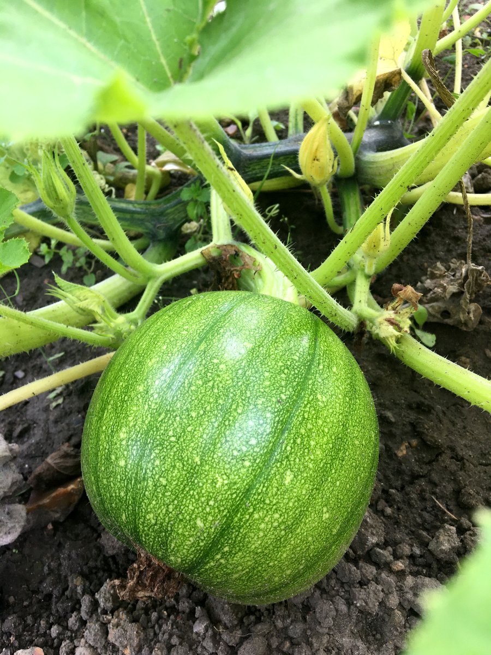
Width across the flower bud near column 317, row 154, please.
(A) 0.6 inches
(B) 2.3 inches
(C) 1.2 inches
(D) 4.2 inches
(C) 1.2 inches
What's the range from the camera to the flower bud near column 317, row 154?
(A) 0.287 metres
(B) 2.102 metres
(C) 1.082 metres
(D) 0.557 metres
(D) 0.557 metres
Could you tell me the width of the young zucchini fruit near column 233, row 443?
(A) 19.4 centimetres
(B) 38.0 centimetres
(A) 19.4 centimetres
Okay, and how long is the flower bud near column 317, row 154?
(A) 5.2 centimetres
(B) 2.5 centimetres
(A) 5.2 centimetres
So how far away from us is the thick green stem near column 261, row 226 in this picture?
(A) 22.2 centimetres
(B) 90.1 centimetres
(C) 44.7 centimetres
(C) 44.7 centimetres
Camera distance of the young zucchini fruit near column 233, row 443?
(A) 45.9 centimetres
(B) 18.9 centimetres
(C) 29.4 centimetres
(A) 45.9 centimetres
